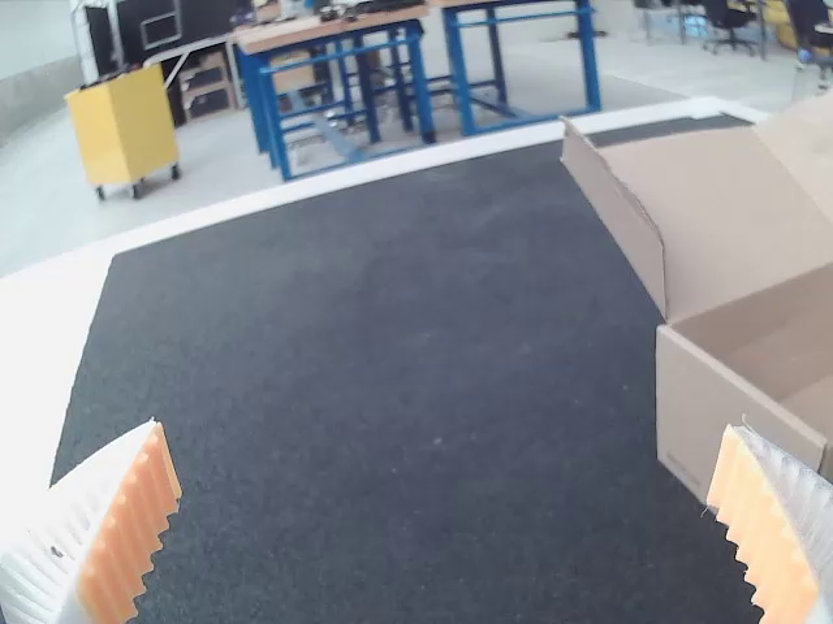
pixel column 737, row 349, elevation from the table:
5.2 centimetres
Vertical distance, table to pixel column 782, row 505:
19.1 centimetres
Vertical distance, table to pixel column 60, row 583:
20.5 centimetres
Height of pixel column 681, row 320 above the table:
8.6 centimetres
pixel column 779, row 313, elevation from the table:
6.4 centimetres
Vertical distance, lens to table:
26.9 centimetres
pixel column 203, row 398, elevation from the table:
0.0 centimetres
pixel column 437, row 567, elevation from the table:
0.0 centimetres
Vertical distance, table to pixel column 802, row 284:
7.9 centimetres
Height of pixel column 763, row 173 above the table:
12.8 centimetres
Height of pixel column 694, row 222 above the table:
11.5 centimetres
